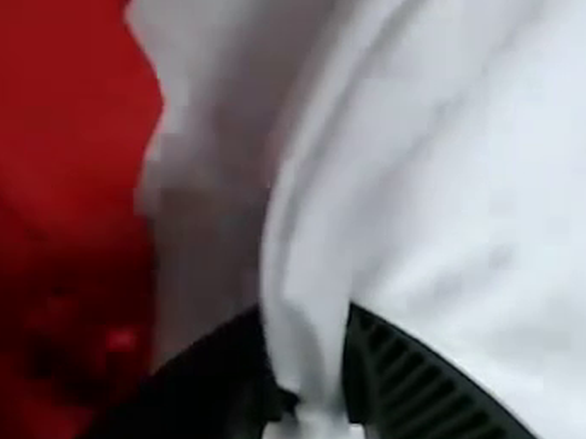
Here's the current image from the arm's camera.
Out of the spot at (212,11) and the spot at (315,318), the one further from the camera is the spot at (315,318).
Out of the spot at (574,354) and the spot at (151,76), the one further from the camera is the spot at (574,354).
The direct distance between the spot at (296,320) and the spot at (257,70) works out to 4cm.
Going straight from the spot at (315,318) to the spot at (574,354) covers 5cm.
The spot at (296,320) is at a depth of 12cm.
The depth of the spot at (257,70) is 10cm.
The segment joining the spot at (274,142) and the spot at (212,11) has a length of 2cm.
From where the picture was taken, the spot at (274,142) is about 11cm away.
